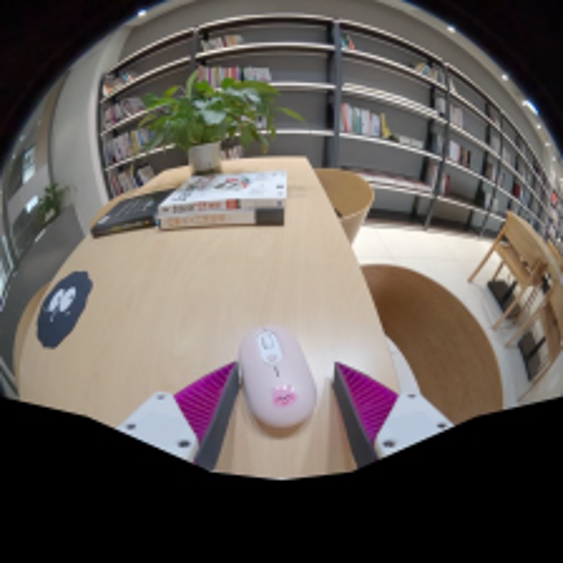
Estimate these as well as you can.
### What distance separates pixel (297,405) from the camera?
14.5 cm.

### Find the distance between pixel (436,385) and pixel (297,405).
32.0 cm

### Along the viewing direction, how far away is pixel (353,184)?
Pixel (353,184) sits about 72.0 cm away.

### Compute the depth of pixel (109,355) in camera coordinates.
Maybe 19.9 cm.

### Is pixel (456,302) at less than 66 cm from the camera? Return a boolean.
true

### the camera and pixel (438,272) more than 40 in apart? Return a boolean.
true

